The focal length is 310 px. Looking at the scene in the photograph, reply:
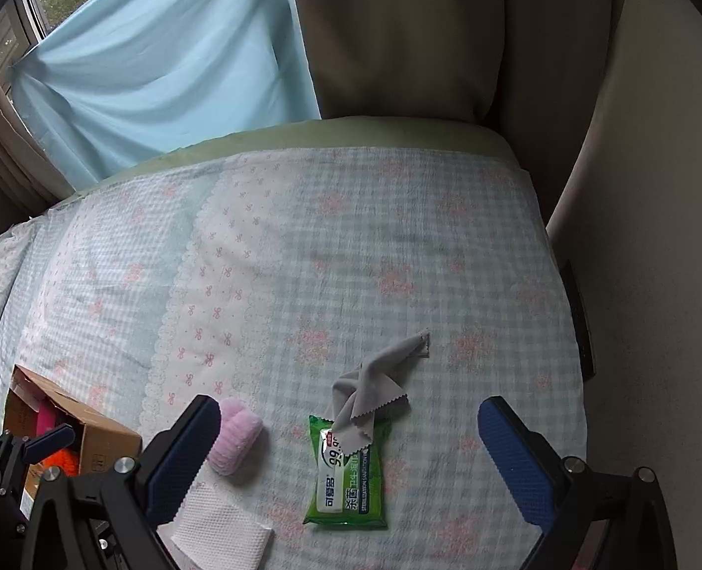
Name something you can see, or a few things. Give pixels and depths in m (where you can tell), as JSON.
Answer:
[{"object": "light blue curtain", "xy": [158, 68]}, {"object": "folded white cloth", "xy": [221, 545], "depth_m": 0.216}, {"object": "crumpled grey cloth", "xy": [374, 388], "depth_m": 0.262}, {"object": "pink fuzzy roll", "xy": [236, 443], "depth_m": 0.249}, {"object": "green wet-wipe pack", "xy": [348, 471], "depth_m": 0.232}, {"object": "open cardboard box", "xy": [74, 433]}]

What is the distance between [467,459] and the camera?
24.5 cm

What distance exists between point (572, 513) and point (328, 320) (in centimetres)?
31.1

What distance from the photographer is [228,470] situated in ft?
0.812

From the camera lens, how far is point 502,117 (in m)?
0.501

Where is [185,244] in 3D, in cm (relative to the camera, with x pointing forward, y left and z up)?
(45.0, 27.3, 7.2)

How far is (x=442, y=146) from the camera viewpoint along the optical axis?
48.6 cm

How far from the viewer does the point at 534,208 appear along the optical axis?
1.293 feet

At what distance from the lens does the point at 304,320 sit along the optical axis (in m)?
0.349

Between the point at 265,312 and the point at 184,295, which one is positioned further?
the point at 184,295

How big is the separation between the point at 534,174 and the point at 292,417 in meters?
0.663

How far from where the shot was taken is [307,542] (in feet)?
0.723

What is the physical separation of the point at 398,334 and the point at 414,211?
0.180 meters

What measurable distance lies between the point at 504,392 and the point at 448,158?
0.370 m

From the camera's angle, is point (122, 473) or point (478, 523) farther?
point (478, 523)

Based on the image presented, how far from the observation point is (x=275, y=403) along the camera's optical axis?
0.304 m

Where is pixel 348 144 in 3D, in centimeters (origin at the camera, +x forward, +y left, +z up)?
(51.0, 0.4, 25.3)

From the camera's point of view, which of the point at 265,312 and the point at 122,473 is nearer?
the point at 122,473
